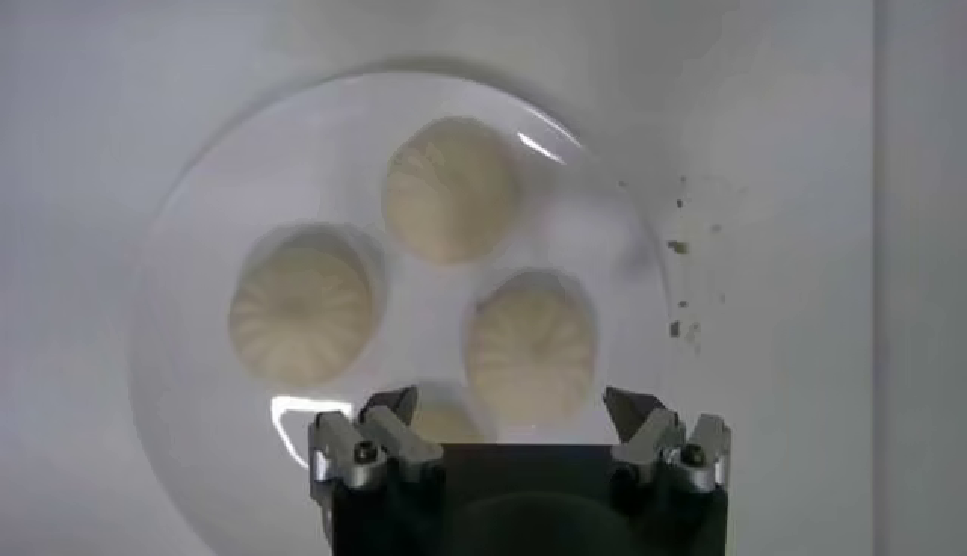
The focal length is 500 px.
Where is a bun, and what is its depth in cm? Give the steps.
Location: (455, 189)
Edges: (407, 241), (502, 136)
Apparent size = sqrt((502 - 407)^2 + (241 - 136)^2) = 142 px
Physical size ≈ 8.2 cm
Depth = focal length * physical size / apparent size = 500 * 8.2 / 142 = 28.9 cm
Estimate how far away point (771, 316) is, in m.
0.321
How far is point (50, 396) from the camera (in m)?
0.272
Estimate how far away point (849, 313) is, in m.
0.326
